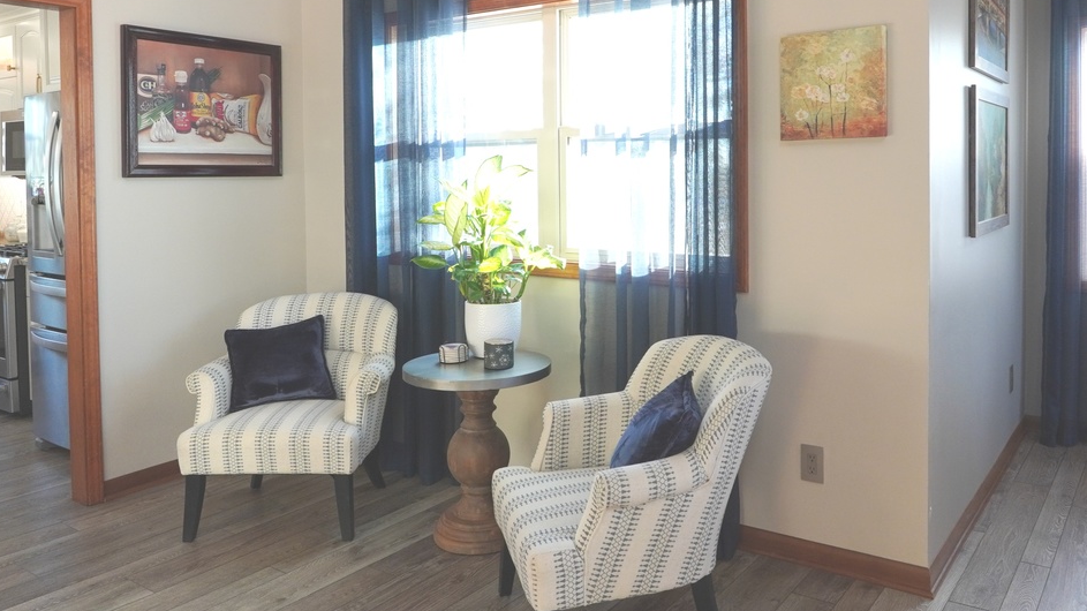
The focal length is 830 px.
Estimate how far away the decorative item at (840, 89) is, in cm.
273.6
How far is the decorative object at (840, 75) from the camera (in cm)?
273.6
